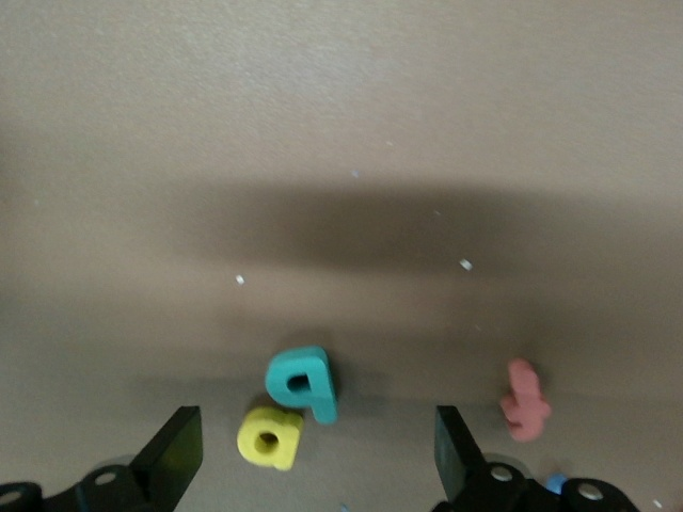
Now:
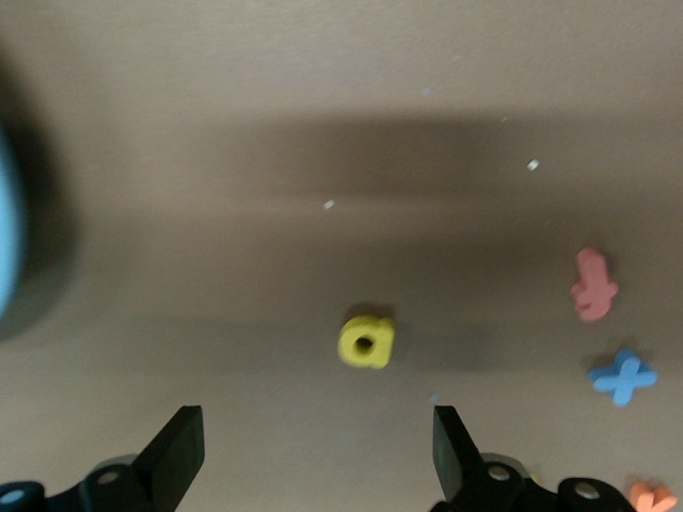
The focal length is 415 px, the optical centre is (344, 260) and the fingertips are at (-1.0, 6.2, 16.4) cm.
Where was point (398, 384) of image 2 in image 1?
[304, 489]
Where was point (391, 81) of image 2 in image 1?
[317, 158]
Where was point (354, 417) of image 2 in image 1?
out of view
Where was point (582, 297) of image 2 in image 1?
[513, 413]
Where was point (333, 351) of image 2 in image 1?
[232, 444]
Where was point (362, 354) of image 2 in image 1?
[265, 452]
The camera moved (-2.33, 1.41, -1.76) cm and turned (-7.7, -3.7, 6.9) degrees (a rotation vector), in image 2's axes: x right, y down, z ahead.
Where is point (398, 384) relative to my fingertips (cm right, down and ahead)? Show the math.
In image 1: (304, 489)
Lens distortion: small
Without the rotation = (304, 489) rotated by (7.7, 3.7, -6.9) degrees = (355, 422)
Disparity in x = 355 − 398 = -43 px
Pixels from centre = 355 − 344 = 11 px
Depth = (focal length × move right − pixels from centre × move ahead) / disparity = (415 × (-2.33) − 11 × (-1.76)) / (-43) = (-966.95 − (-19.36)) / (-43) = -947.59 / (-43) = 22.0 cm
Right of the camera = (x − centre x) × depth / focal length = (398 − 344) × 22.0 / 415 = 2.9 cm
Down from the camera = (y − centre y) × depth / focal length = (384 − 260) × 22.0 / 415 = 6.6 cm
From the fingertips = (right, down, depth) − fingertips = (2.9, 6.6, 22.0) − (-1.0, 6.2, 16.4) = (3.9, 0.4, 5.6) cm
If I closed now, would that point be between the fingertips? no
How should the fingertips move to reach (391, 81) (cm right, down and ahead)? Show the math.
In image 1: (317, 158)
Lens distortion: small
Without the rotation = (317, 158) rotated by (7.7, 3.7, -6.9) degrees = (327, 100)
Disparity in x = 327 − 391 = -64 px
Pixels from centre = 327 − 344 = -17 px
Depth = (focal length × move right − pixels from centre × move ahead) / disparity = (415 × (-2.33) − (-17) × (-1.76)) / (-64) = (-966.95 − 29.92) / (-64) = -996.87 / (-64) = 15.6 cm
Right of the camera = (x − centre x) × depth / focal length = (391 − 344) × 15.6 / 415 = 1.8 cm
Down from the camera = (y − centre y) × depth / focal length = (81 − 260) × 15.6 / 415 = -6.7 cm
From the fingertips = (right, down, depth) − fingertips = (1.8, -6.7, 15.6) − (-1.0, 6.2, 16.4) = (2.8, -12.9, -0.8) cm
If I closed now, would that point be between the fingertips? no
